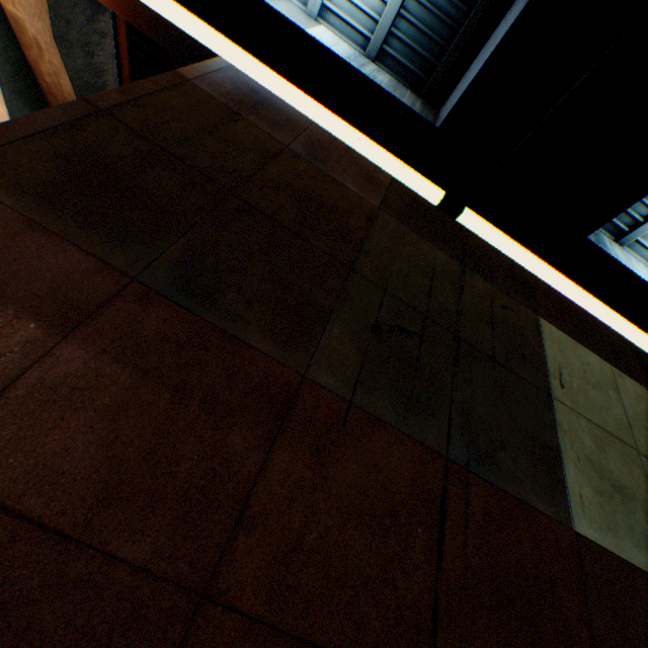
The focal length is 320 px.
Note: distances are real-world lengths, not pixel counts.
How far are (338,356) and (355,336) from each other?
33cm

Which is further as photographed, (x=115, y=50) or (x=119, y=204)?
(x=115, y=50)

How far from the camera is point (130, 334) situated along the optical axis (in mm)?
2271

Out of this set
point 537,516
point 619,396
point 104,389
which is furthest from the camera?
point 619,396

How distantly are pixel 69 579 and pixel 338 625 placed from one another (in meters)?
1.47

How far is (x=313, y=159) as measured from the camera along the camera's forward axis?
4.58 metres

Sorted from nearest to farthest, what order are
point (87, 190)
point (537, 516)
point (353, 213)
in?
point (87, 190) → point (537, 516) → point (353, 213)

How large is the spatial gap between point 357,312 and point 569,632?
10.1 feet

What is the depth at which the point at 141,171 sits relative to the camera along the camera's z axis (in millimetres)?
3092

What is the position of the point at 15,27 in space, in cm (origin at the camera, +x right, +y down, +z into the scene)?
(-830, -797, 872)

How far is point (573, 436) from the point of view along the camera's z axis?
384 cm

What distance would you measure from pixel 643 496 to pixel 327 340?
168 inches

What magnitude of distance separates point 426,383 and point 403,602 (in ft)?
5.75

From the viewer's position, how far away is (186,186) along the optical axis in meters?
3.25

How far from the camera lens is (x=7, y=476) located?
1.65 metres

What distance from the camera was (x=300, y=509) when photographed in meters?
2.16

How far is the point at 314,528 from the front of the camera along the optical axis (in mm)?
2137

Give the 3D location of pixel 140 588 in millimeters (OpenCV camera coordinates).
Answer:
(-934, 1346, 1647)

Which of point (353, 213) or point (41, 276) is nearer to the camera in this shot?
point (41, 276)

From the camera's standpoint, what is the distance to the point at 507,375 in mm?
3914

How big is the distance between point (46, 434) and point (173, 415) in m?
0.65

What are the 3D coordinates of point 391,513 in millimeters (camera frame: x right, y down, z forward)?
(501, 1412, 2410)

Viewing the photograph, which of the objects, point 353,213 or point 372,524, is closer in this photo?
point 372,524
